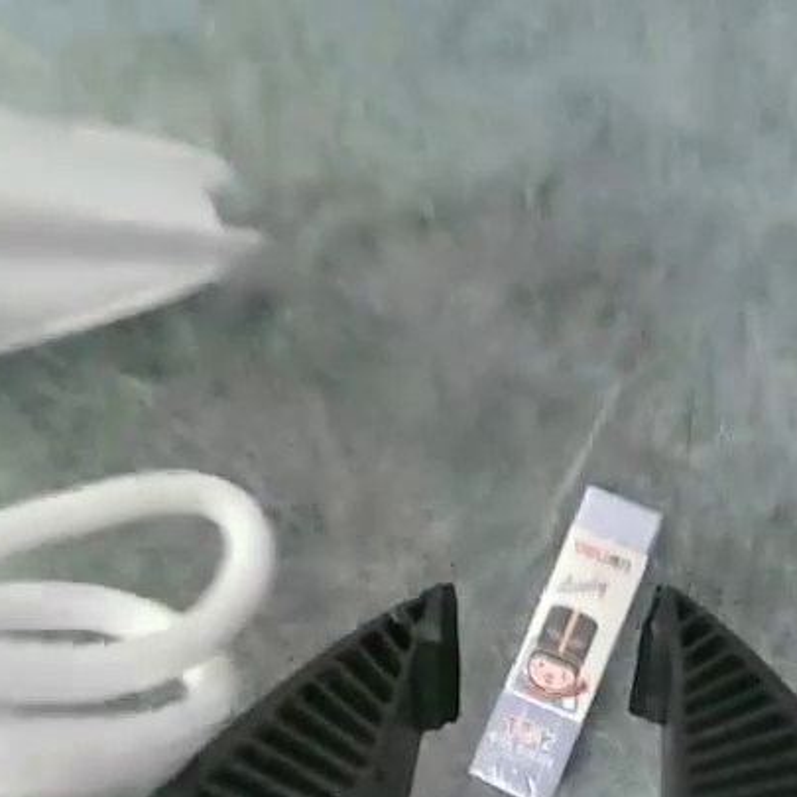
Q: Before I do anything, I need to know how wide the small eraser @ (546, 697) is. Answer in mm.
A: 16 mm
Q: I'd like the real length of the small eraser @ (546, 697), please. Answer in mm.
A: 60 mm
